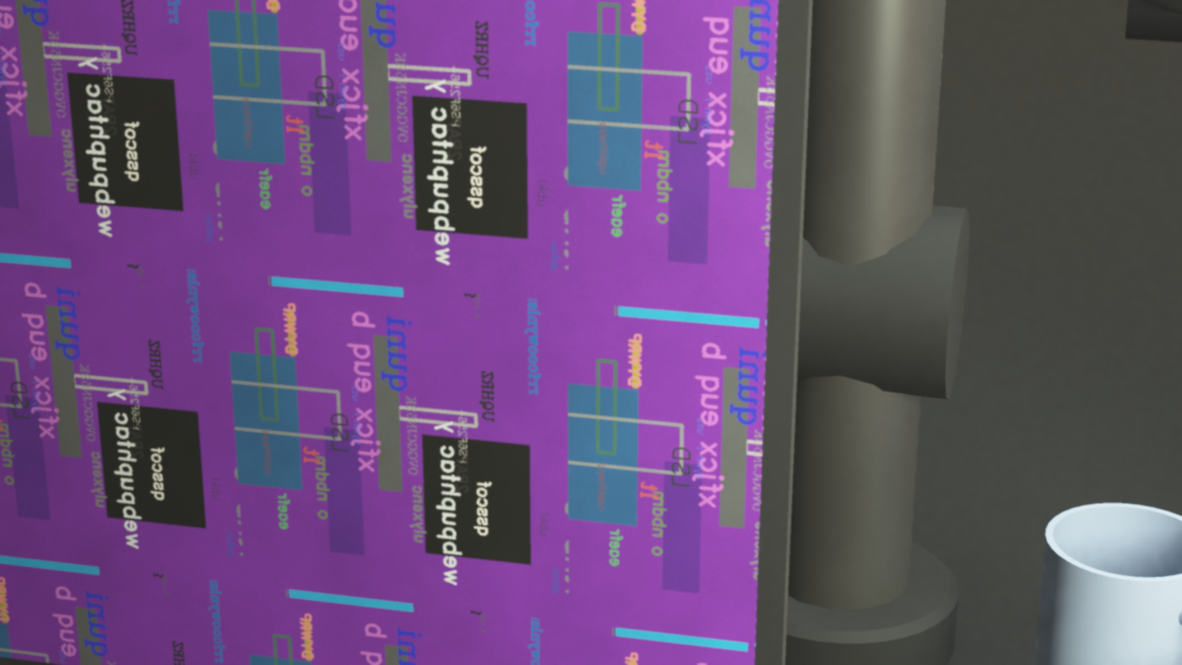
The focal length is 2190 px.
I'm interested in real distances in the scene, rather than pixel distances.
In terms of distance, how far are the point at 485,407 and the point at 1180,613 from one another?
0.352 m

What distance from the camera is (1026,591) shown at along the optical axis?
1.074 metres

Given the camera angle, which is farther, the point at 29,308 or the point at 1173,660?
the point at 1173,660

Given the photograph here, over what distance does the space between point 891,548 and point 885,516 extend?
1.7 centimetres

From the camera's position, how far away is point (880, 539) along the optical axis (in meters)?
0.976

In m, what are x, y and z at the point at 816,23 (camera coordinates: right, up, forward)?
(0.092, 0.127, 0.894)

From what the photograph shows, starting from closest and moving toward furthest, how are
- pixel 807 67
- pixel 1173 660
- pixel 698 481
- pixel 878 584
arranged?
pixel 807 67 → pixel 698 481 → pixel 1173 660 → pixel 878 584

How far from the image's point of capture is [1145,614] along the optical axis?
893 millimetres

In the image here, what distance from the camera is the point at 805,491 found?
38.22 inches

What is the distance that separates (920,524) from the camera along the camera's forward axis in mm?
1140

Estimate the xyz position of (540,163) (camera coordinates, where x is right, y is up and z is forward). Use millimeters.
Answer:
(-15, 51, 661)

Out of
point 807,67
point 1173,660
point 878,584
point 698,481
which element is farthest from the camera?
point 878,584

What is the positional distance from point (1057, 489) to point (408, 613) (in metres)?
0.546

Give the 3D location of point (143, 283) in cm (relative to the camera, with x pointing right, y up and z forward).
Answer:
(-14.5, 1.6, 70.8)

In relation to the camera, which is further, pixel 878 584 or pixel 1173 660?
pixel 878 584

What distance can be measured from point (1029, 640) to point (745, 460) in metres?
0.396

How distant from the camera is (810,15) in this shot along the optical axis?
24.80 inches

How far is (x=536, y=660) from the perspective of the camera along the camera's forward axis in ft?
2.386

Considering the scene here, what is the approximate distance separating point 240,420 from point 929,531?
51.2cm

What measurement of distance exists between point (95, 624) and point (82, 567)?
22 mm

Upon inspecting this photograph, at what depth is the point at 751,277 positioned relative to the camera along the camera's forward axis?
0.660 metres

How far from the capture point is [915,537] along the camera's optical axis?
1.126 meters
